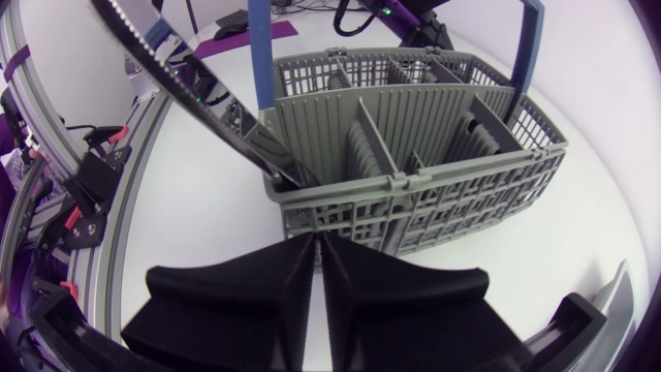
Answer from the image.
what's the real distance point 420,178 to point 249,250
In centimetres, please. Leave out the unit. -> 16.3
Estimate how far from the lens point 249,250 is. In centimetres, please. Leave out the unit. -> 20.0
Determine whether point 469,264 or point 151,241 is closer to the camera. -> point 469,264
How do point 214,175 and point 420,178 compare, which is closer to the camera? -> point 420,178
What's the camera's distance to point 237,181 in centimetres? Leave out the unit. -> 25.5
